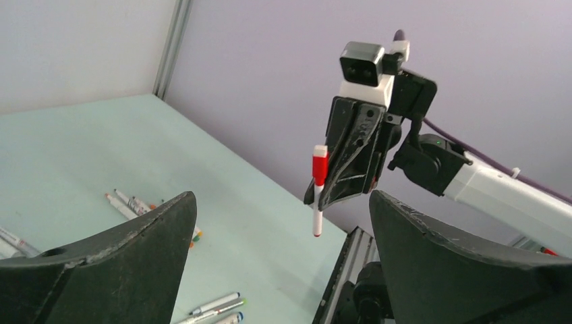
Is the point at (53, 81) nearer than 91 centimetres to the camera or not? Format: JSON
=> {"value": true}
Is the point at (303, 32) nearer than 32 centimetres to the camera or not? Format: JSON
=> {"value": false}
Is the point at (448, 28) nearer than 100 centimetres to the camera or not? Format: JSON
=> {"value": true}
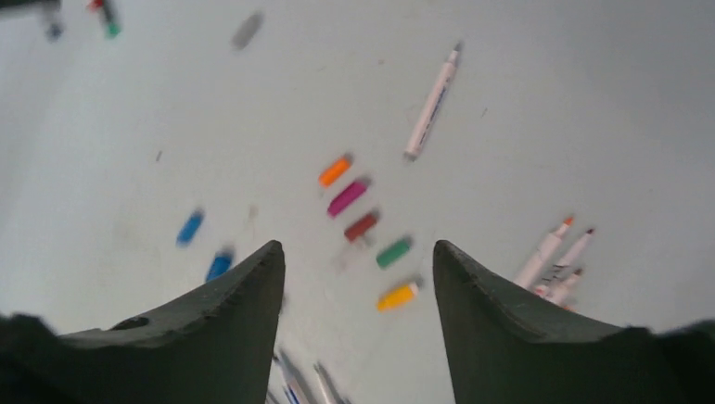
Is the point at (1, 180) nearer than 20 centimetres to the camera or not? Format: JSON
=> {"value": false}
Is the point at (561, 151) nearer than 20 centimetres to the camera or not? Format: JSON
=> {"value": false}
Is the point at (663, 306) nearer than 26 centimetres to the camera or not? Format: JSON
=> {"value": false}
